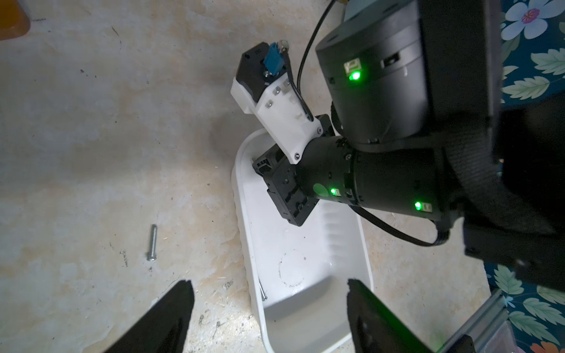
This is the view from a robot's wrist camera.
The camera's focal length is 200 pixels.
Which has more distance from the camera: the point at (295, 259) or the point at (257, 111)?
point at (295, 259)
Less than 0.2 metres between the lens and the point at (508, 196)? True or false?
true
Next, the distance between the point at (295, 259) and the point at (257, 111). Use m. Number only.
0.209
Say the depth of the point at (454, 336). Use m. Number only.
0.420
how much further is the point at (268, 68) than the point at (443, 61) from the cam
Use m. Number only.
0.078
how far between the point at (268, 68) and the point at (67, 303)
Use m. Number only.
0.271
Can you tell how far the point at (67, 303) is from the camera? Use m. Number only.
0.184
